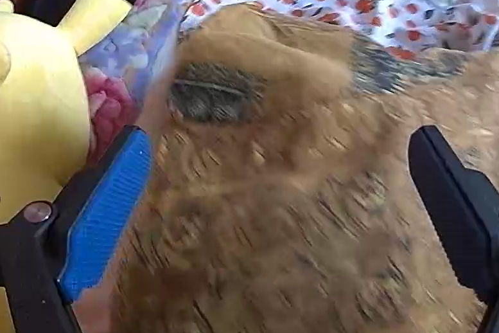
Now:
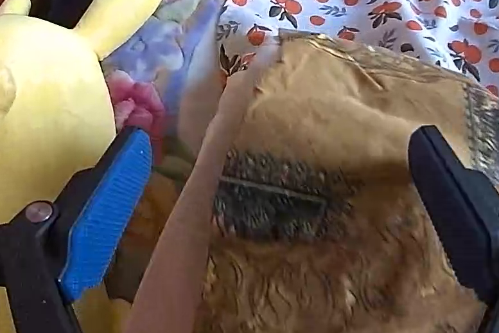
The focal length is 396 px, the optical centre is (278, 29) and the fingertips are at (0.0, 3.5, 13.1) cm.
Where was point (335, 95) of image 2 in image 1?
[255, 35]
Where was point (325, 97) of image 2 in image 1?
[247, 34]
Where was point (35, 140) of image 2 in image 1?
[23, 112]
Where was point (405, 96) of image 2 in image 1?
[306, 39]
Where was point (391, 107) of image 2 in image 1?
[296, 45]
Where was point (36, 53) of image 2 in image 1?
[25, 41]
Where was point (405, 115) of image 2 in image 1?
[305, 49]
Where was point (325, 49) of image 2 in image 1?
[252, 12]
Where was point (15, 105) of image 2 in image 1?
[9, 78]
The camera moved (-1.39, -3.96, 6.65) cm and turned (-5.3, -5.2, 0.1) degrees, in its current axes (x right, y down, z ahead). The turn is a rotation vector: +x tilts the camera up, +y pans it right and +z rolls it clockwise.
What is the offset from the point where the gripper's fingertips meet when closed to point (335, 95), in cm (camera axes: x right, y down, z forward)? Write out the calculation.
Same point in image 1: (255, 35)
Lens distortion: small
Corrected for the turn = (255, 35) rotated by (5.3, 5.2, -0.1) degrees = (291, -2)
Disparity in y = -2 − 95 = -97 px
Pixels from centre = -2 − 29 = -31 px
Depth = (focal length × move down − pixels from centre × move ahead) / disparity = (396 × (-3.96) − (-31) × 6.65) / (-97) = (-1568.16 − (-206.15)) / (-97) = -1362.01 / (-97) = 14.0 cm
Right of the camera = (x − centre x) × depth / focal length = (335 − 278) × 14.0 / 396 = 2.0 cm
Down from the camera = (y − centre y) × depth / focal length = (95 − 29) × 14.0 / 396 = 2.3 cm
From the fingertips = (right, down, depth) − fingertips = (2.0, 2.3, 14.0) − (0.0, 3.5, 13.1) = (2.0, -1.2, 0.9) cm
Would closing now pinch that exact spot? maybe
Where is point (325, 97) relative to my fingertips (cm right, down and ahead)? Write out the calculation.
Same point in image 1: (247, 34)
Lens distortion: small
Corrected for the turn = (247, 34) rotated by (5.3, 5.2, -0.1) degrees = (283, -3)
Disparity in y = -3 − 97 = -100 px
Pixels from centre = -3 − 29 = -32 px
Depth = (focal length × move down − pixels from centre × move ahead) / disparity = (396 × (-3.96) − (-32) × 6.65) / (-100) = (-1568.16 − (-212.8)) / (-100) = -1355.36 / (-100) = 13.6 cm
Right of the camera = (x − centre x) × depth / focal length = (325 − 278) × 13.6 / 396 = 1.6 cm
Down from the camera = (y − centre y) × depth / focal length = (97 − 29) × 13.6 / 396 = 2.3 cm
From the fingertips = (right, down, depth) − fingertips = (1.6, 2.3, 13.6) − (0.0, 3.5, 13.1) = (1.6, -1.2, 0.5) cm
Would closing now pinch that exact spot? maybe
